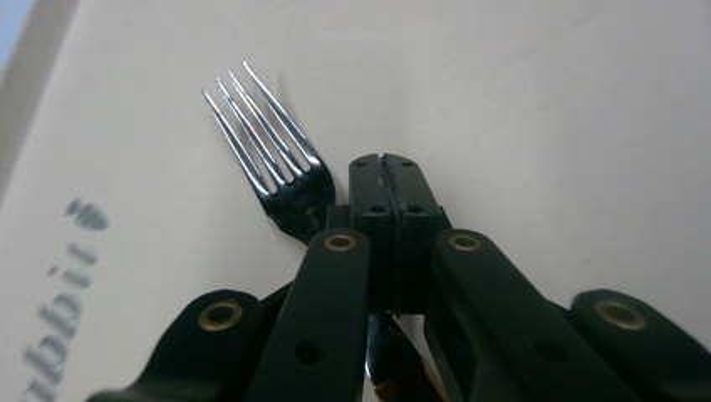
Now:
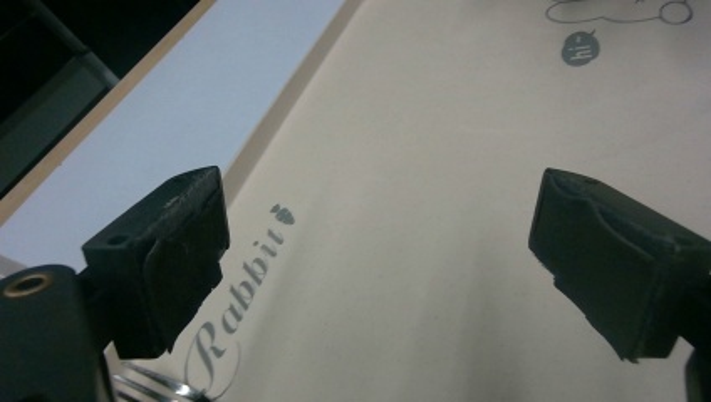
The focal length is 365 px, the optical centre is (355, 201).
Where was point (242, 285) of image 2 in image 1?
[44, 344]
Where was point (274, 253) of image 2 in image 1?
[86, 281]
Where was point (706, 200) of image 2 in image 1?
[644, 103]
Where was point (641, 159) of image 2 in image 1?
[565, 56]
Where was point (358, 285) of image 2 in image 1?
hidden
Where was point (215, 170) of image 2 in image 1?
out of view
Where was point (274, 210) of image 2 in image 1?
[72, 210]
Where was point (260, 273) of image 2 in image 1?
[70, 319]
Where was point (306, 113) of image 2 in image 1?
[92, 37]
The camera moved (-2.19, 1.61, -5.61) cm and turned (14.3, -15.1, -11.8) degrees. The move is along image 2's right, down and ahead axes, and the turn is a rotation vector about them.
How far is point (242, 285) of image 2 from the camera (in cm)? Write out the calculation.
Same point in image 1: (44, 344)
Lens distortion: small
Without the rotation = (44, 344) rotated by (-14.3, 15.1, 11.8) degrees = (132, 368)
Shift in x = 132 − 242 = -110 px
Pixels from centre = 132 − 355 = -223 px
Depth = (focal length × move right − pixels from centre × move ahead) ÷ shift = (365 × (-2.19) − (-223) × (-5.61)) ÷ (-110) = (-799.35 − 1251.03) ÷ (-110) = -2050.38 ÷ (-110) = 18.6 cm
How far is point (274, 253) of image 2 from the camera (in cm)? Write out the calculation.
Same point in image 1: (86, 281)
Lens distortion: small
Without the rotation = (86, 281) rotated by (-14.3, 15.1, 11.8) degrees = (183, 319)
Shift in x = 183 − 274 = -91 px
Pixels from centre = 183 − 355 = -172 px
Depth = (focal length × move right − pixels from centre × move ahead) ÷ shift = (365 × (-2.19) − (-172) × (-5.61)) ÷ (-91) = (-799.35 − 964.92) ÷ (-91) = -1764.27 ÷ (-91) = 19.4 cm
